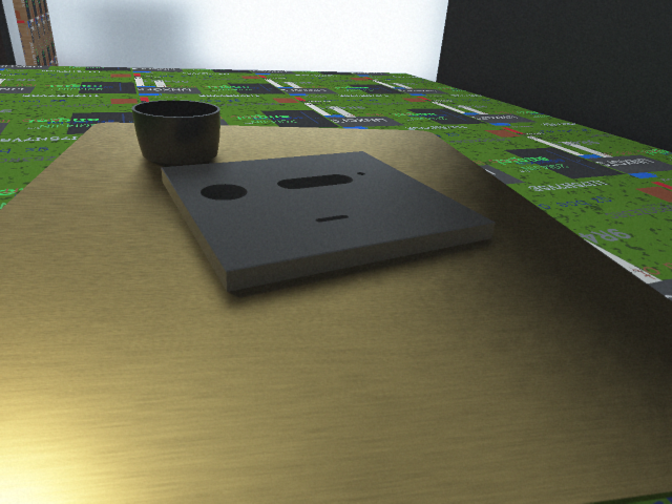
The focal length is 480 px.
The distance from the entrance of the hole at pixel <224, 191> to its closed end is 0.9 centimetres.
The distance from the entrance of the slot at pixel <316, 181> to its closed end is 0.7 centimetres.
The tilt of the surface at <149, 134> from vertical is 4 deg.
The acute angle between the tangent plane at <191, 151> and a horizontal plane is 81 deg.
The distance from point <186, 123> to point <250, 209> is 11.9 centimetres.
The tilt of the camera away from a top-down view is 63 deg.
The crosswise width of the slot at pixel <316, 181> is 1.9 centimetres.
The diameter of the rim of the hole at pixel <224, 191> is 2.7 centimetres.
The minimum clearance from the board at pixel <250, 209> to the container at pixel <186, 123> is 3.3 centimetres.
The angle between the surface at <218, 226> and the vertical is 90 deg.
